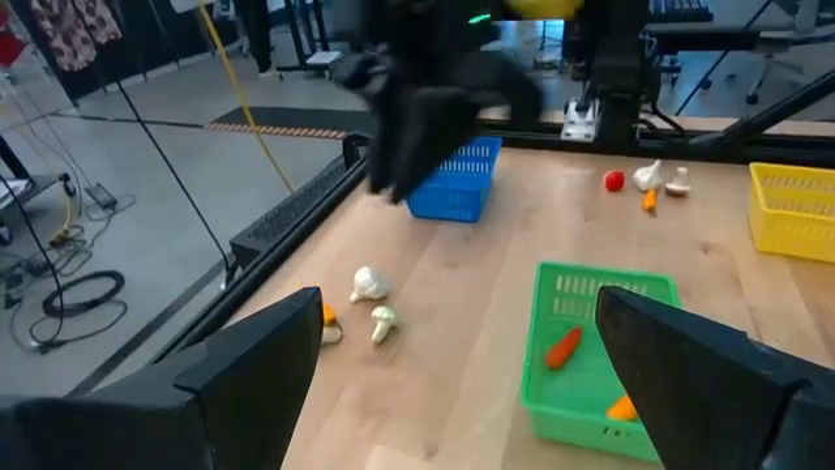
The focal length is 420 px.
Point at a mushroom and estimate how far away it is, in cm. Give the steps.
Position in the image: (384, 313)
Edge pixels: (383, 306), (384, 339)
Apparent size = √((384 − 383)² + (339 − 306)²) = 33 px
True size ≈ 3.2 cm
Depth = focal length × true size / apparent size = 420 × 3.2 / 33 = 40.7 cm
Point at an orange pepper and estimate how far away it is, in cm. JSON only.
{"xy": [561, 351], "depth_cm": 36.0}
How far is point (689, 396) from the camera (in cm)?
7.5
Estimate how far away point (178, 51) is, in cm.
473.0
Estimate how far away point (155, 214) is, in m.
2.419
